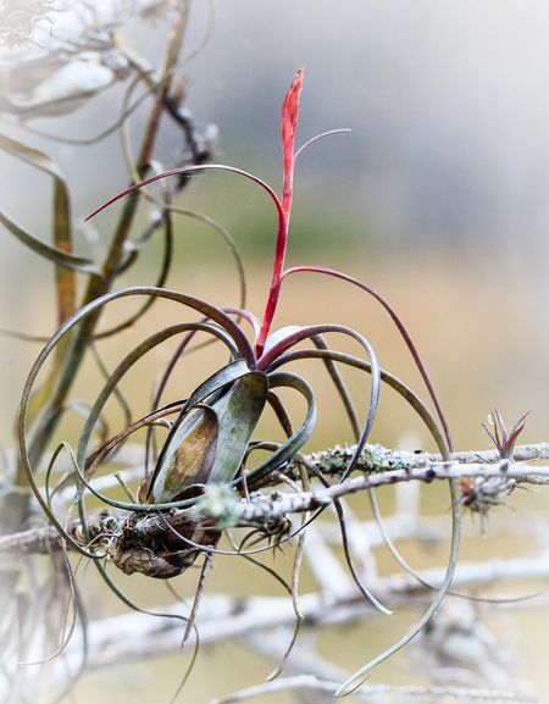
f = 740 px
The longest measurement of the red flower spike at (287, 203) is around 12.7cm.
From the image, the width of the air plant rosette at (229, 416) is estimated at 19.2cm.
